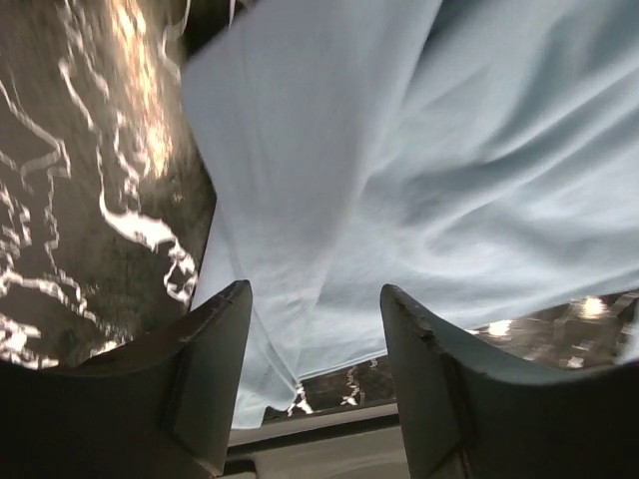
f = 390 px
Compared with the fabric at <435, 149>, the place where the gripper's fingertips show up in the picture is lower.
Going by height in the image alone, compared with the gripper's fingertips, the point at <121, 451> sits lower.
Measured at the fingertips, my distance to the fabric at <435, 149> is 0.087 metres.
